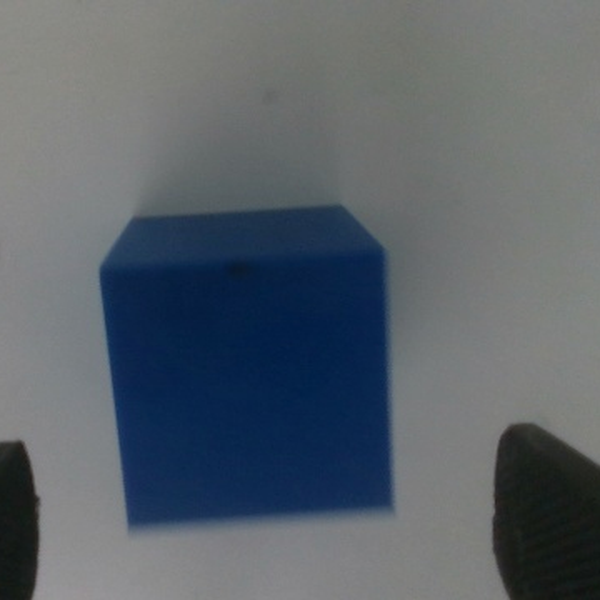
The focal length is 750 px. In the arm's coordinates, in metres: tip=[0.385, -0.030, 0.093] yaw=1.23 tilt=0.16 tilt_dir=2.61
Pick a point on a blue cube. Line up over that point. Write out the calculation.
Blue cube: at (250, 362)
Spot straight below the gripper: (271, 438)
Error right in the picture ≈ -0.003 m
Error up in the picture ≈ 0.014 m
Picture right, in the arm's axes = (cos(yaw), sin(yaw)) = (cos(1.23), sin(1.23)) = (0.334, 0.942)
Picture up, in the arm's axes = (-sin(yaw), cos(yaw)) = (-0.942, 0.334)
Move = error right * picture right + error up * picture up = -0.003 * (0.334, 0.942) + 0.014 * (-0.942, 0.334) = (-0.014, 0.002) m
Target = tip + move = (0.385, -0.030) + (-0.014, 0.002) = (0.371, -0.028) m
Distance to move = sqrt((-0.014)^2 + 0.002^2) = 0.014 m
Lined up before moving (within 0.02 m)? 0.014 < 0.02, so yes
